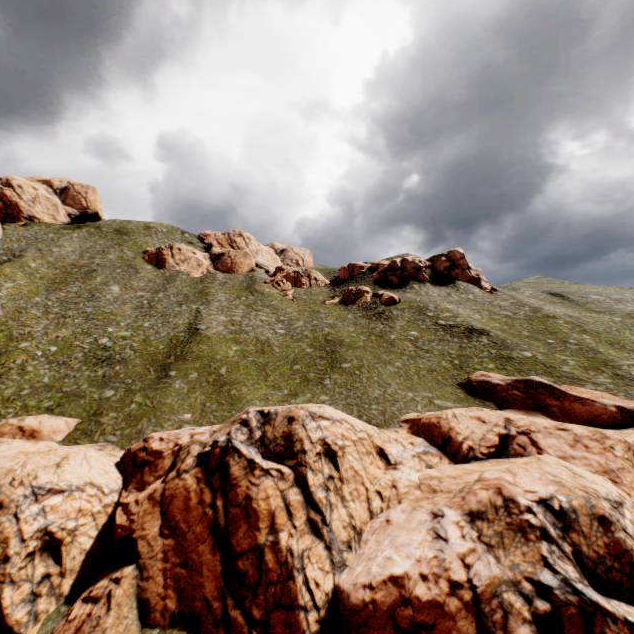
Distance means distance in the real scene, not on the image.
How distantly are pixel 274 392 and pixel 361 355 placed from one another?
13.0m

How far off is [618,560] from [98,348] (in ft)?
171

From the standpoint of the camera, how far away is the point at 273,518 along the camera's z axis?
684 inches

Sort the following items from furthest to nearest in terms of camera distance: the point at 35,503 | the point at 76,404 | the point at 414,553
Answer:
the point at 76,404, the point at 35,503, the point at 414,553

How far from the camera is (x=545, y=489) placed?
16.9 meters

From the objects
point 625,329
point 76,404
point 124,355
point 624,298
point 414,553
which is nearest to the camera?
point 414,553

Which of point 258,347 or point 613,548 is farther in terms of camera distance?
point 258,347

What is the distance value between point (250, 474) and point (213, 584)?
518 cm

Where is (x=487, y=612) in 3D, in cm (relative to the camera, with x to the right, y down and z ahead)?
(695, 1206, 1311)

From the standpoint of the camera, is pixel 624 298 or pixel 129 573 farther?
pixel 624 298

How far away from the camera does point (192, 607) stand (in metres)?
15.9

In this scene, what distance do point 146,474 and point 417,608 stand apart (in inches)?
688

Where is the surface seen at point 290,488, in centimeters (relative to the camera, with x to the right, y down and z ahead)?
(-154, 993, 1854)

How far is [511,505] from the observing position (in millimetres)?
16107

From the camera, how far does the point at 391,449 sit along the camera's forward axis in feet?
79.4

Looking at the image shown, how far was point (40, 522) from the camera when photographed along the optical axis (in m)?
17.2

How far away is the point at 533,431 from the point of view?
83.6 feet

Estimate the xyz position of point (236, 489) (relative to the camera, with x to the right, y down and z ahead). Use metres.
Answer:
(-4.62, 9.90, 18.37)

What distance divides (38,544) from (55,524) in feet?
3.22

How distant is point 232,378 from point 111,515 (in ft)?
61.2

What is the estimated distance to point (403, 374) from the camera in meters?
38.3

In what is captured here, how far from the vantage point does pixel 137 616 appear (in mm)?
15890

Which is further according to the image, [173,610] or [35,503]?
[35,503]
